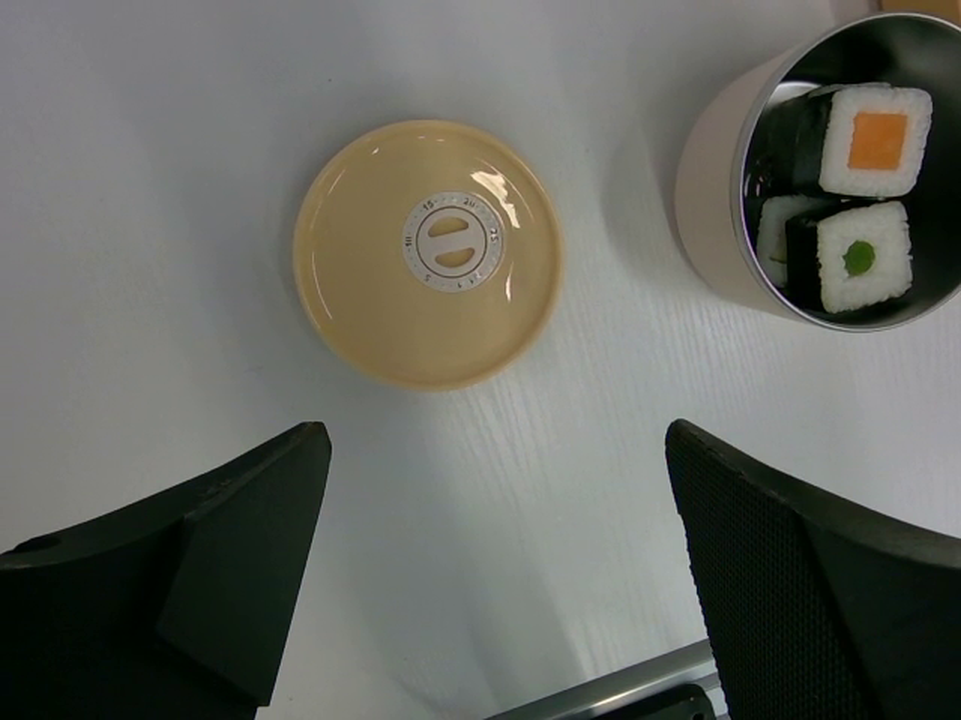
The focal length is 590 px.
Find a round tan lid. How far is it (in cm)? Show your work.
Pixel: (428, 248)
Endpoints: (428, 122), (428, 389)
Apparent span = 389 - 122 = 267 px
Physical span ≈ 11.4 cm
Distance from the camera = focal length * physical span / apparent span = 590 * 11.4 / 267 = 25.2 cm
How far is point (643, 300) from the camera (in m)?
0.28
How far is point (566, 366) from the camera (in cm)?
28.2
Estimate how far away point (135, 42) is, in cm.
23.1
